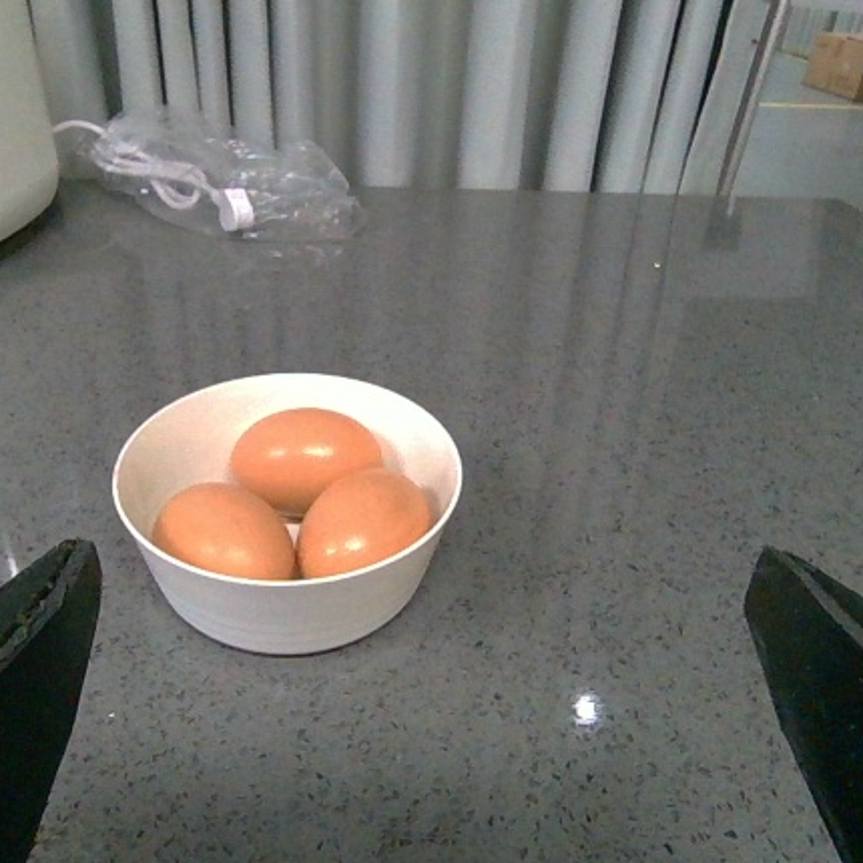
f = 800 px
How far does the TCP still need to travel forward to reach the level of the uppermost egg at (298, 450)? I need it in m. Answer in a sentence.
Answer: Along the tool axis, the uppermost egg at (298, 450) sits beyond the tool tip by 0.169 meters.
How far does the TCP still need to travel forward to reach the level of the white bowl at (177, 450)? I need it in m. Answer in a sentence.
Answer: Along the tool axis, the white bowl at (177, 450) sits beyond the tool tip by 0.174 meters.
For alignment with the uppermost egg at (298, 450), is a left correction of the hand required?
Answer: Yes
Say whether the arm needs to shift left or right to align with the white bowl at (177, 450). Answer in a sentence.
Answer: Relative to my fingers, the white bowl at (177, 450) is on my left.
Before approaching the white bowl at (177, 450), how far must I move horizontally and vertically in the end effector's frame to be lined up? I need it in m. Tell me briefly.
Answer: The gripper should go 0.072 meters left and 0.100 meters down.
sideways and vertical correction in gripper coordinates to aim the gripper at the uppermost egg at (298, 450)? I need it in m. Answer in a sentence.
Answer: It's 0.026 meters left and 0.097 meters down in the gripper's frame.
